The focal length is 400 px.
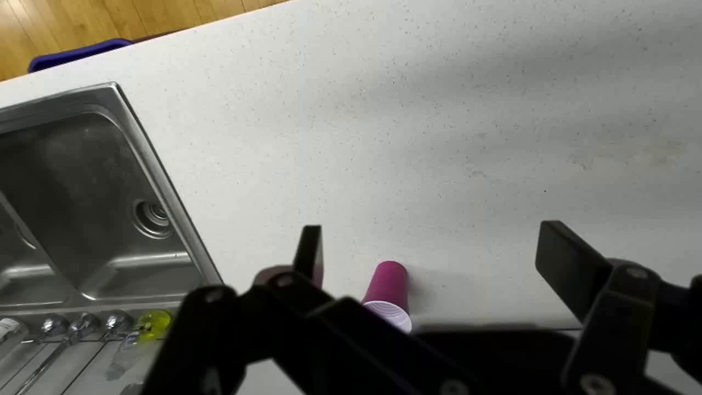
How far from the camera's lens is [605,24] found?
480 millimetres

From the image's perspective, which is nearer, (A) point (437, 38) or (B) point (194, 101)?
(A) point (437, 38)

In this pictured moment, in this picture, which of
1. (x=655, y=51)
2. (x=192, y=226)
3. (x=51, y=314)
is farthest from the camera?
(x=51, y=314)

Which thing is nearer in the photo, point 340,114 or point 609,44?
point 609,44

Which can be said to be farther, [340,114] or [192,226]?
[192,226]

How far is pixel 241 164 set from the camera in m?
0.67

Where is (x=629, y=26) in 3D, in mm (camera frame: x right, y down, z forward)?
(327, -198, 477)

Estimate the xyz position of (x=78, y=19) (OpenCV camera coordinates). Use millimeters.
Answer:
(-1231, -773, 1783)

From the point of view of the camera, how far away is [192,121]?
2.126 ft

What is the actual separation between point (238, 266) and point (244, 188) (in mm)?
190

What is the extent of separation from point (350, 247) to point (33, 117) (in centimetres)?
60.8

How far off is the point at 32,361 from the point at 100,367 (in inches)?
9.13

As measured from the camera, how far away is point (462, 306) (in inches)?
29.45

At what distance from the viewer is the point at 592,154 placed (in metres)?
0.56

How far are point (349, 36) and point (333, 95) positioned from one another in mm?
85

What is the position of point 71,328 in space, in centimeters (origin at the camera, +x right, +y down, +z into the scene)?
(-70.3, 33.6, 99.4)

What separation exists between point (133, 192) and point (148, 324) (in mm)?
304

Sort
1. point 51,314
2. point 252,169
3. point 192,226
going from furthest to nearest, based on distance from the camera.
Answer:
point 51,314
point 192,226
point 252,169

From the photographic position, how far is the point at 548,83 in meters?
0.52

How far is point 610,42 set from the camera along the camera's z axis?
1.601ft

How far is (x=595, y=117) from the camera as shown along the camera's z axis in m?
0.53

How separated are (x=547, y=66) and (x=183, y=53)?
0.51m

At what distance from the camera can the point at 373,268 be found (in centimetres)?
73.9
